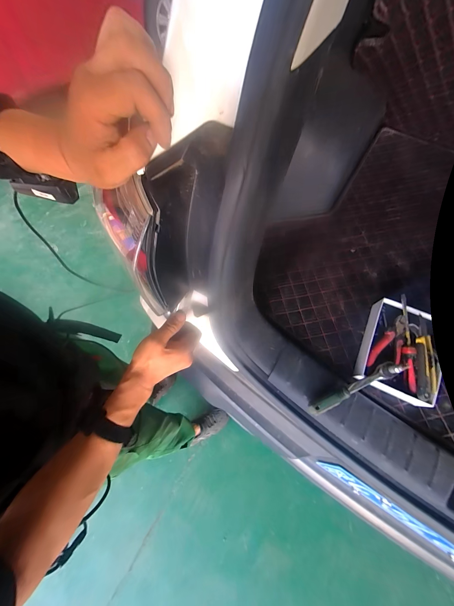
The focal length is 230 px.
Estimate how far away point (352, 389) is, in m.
0.435
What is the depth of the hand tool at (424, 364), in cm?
46.3
